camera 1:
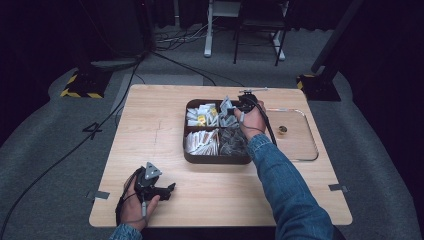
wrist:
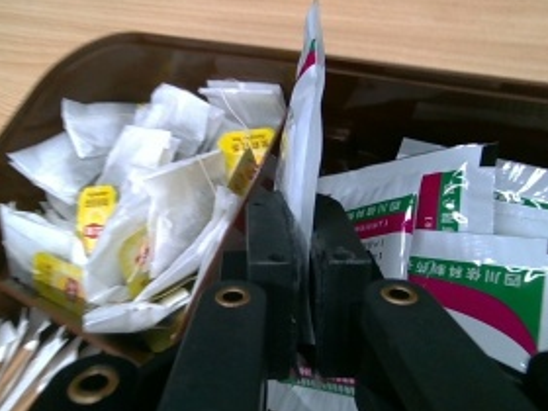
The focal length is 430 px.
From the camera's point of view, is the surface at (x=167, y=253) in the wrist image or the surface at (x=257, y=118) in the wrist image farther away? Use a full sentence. Depth comparison of the surface at (x=257, y=118) in the wrist image and the surface at (x=167, y=253) in the wrist image: the farther is the surface at (x=257, y=118) in the wrist image.
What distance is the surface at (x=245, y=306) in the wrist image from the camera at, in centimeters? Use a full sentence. Seen from the camera, the surface at (x=245, y=306) in the wrist image lies at a depth of 6.8 cm.
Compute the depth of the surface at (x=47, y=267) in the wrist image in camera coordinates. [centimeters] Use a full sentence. From the lens, the surface at (x=47, y=267) in the wrist image is about 17.3 cm away.
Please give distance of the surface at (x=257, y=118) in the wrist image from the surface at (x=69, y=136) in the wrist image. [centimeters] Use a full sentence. The distance from the surface at (x=257, y=118) in the wrist image to the surface at (x=69, y=136) in the wrist image is 9.6 cm.
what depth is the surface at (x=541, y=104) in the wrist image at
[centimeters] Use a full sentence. The camera depth at the surface at (x=541, y=104) in the wrist image is 13.3 cm.
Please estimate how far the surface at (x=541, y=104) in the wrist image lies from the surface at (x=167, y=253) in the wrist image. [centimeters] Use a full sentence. The Euclidean distance from the surface at (x=541, y=104) in the wrist image to the surface at (x=167, y=253) in the wrist image measures 13.6 cm.
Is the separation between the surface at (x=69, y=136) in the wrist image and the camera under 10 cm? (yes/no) No.
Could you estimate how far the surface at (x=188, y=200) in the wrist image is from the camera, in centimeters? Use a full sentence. The distance between the lens and the surface at (x=188, y=200) in the wrist image is 16.7 cm.
